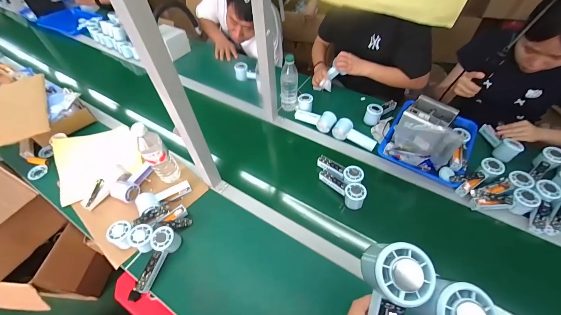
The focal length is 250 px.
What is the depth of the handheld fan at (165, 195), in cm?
72.9
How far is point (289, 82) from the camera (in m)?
0.876
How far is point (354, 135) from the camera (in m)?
0.826
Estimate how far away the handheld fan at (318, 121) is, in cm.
89.8
